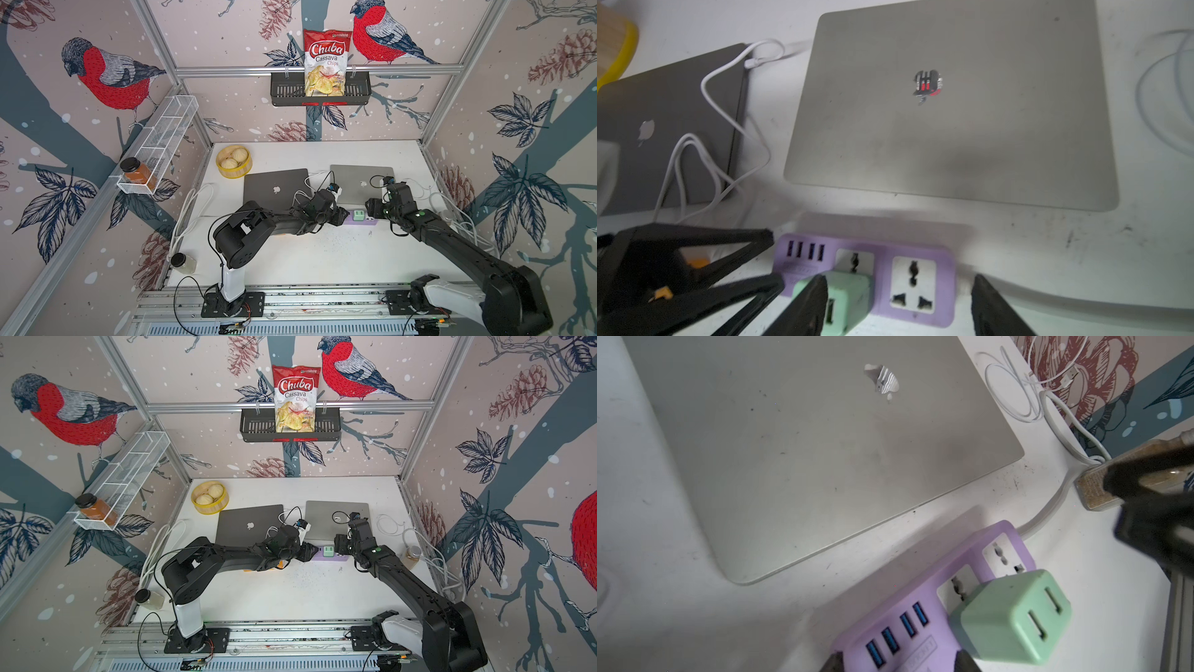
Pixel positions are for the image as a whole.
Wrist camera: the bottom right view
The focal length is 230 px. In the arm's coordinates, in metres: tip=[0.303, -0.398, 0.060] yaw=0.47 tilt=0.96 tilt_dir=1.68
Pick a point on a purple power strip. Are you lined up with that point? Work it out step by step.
Purple power strip: at (911, 667)
Spot straight below the gripper: (883, 658)
Error right in the image ≈ 0.016 m
Error up in the image ≈ -0.005 m
Image right, in the arm's axes = (cos(yaw), sin(yaw)) = (cos(0.47), sin(0.47)) = (0.892, 0.453)
Image up, in the arm's axes = (-sin(yaw), cos(yaw)) = (-0.453, 0.892)
Move = error right * image right + error up * image up = 0.016 * (0.892, 0.453) + (-0.005) * (-0.453, 0.892) = (0.017, 0.003) m
Goal = tip + move = (0.303, -0.398) + (0.017, 0.003) = (0.320, -0.395) m
Length of the move = sqrt(0.017^2 + 0.003^2) = 0.017 m
Lined up (within 0.02 m)? 0.017 < 0.02, so yes
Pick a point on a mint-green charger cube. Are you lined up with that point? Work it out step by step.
Mint-green charger cube: at (1011, 625)
Spot straight below the gripper: (883, 658)
Error right in the image ≈ 0.040 m
Error up in the image ≈ 0.012 m
Image right, in the arm's axes = (cos(yaw), sin(yaw)) = (cos(0.47), sin(0.47)) = (0.892, 0.453)
Image up, in the arm's axes = (-sin(yaw), cos(yaw)) = (-0.453, 0.892)
Move = error right * image right + error up * image up = 0.040 * (0.892, 0.453) + 0.012 * (-0.453, 0.892) = (0.030, 0.029) m
Goal = tip + move = (0.303, -0.398) + (0.030, 0.029) = (0.333, -0.369) m
Length of the move = sqrt(0.030^2 + 0.029^2) = 0.042 m
Lined up (within 0.02 m)? 0.042 >= 0.02, so no
